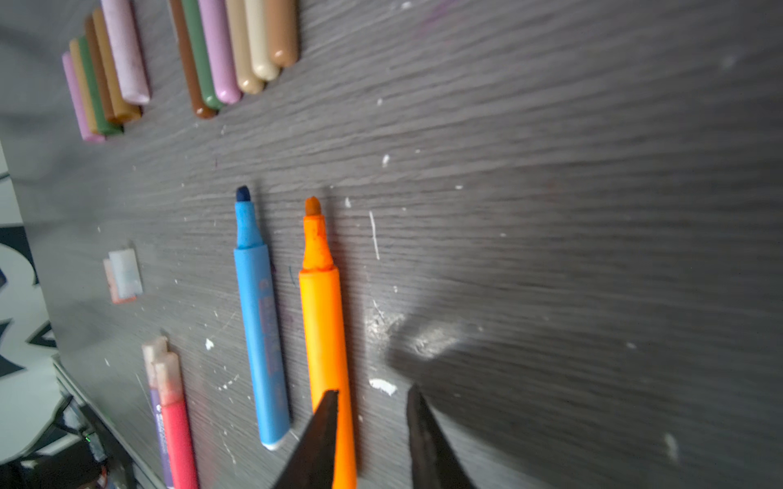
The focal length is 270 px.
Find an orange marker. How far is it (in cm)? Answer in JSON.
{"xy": [319, 276], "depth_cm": 10.1}
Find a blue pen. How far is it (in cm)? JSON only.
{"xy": [251, 253], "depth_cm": 12.3}
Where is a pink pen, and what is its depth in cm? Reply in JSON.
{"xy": [221, 56], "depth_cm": 11.4}
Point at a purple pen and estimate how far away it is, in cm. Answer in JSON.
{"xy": [88, 136], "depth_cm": 20.7}
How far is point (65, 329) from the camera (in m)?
0.452
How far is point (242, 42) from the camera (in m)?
0.105
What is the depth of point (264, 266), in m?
0.126
